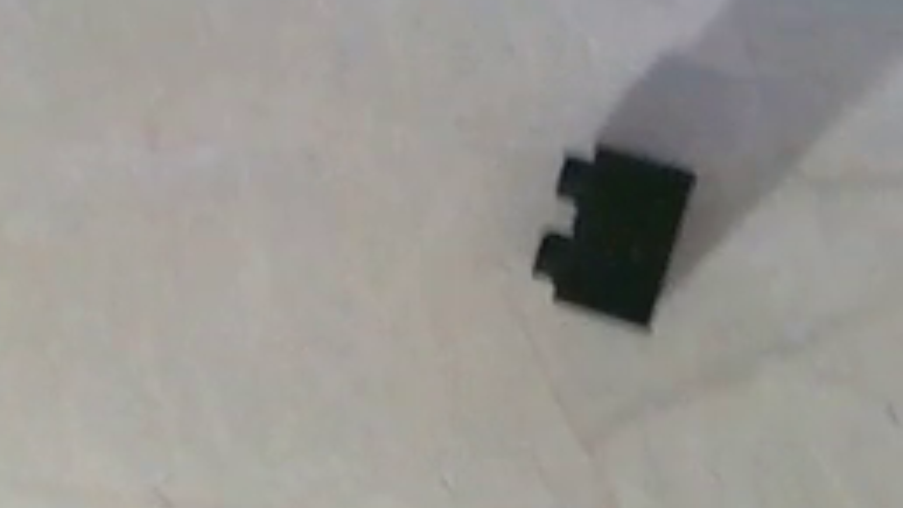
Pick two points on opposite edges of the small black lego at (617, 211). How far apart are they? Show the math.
True span ≈ 3.0 cm
Edge pixels: (587, 311), (634, 156)
Span in the image = √((634 - 587)² + (311 - 156)²) = 162 px
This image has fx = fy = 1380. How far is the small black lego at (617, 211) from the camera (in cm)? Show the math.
Distance = focal length × true span / span in the image = 1380 × 3.0 / 162 = 25.6 cm
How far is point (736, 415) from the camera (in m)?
0.281
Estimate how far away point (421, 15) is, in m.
0.301
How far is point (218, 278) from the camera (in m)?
0.309
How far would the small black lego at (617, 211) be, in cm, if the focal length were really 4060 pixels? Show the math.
Distance = focal length × true span / span in the image = 4060 × 3.0 / 162 = 75.2 cm
